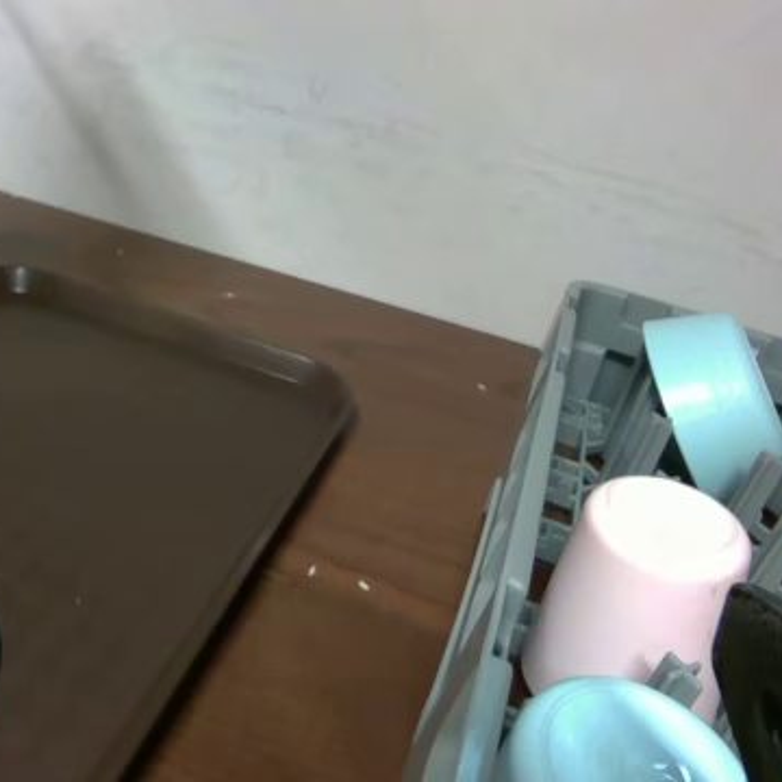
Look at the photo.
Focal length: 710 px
which closer to hand, the pink cup or the small light-blue bowl at (x=717, y=400):
The pink cup.
